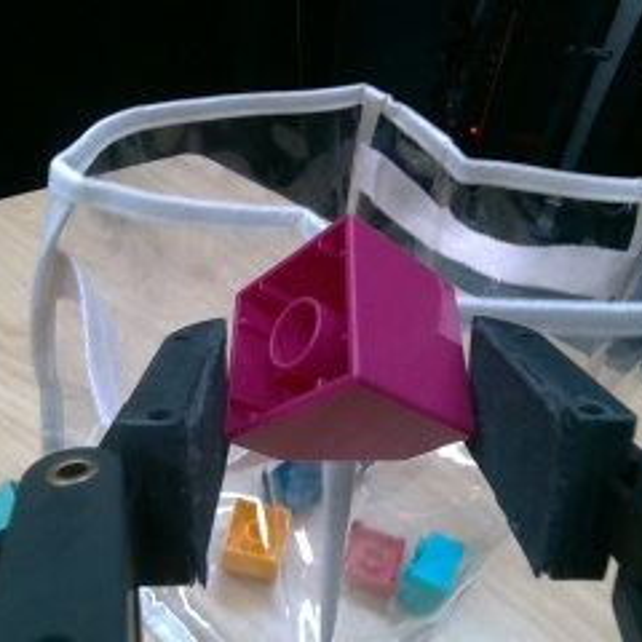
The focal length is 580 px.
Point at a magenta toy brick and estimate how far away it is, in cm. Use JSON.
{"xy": [370, 565], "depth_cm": 32.1}
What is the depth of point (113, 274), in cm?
24.2
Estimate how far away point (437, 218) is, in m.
0.35
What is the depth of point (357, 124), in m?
0.34
